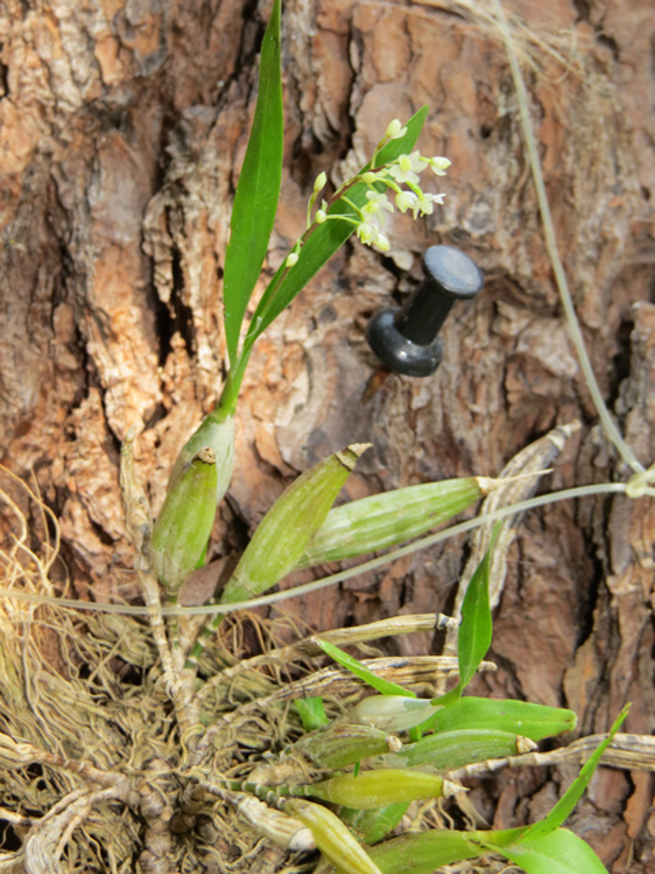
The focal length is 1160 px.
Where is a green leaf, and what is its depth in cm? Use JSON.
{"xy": [325, 238], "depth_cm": 11.8}
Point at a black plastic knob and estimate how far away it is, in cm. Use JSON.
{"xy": [425, 313], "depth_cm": 13.5}
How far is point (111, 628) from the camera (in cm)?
13.3
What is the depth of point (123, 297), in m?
0.145
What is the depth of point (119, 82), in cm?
14.3
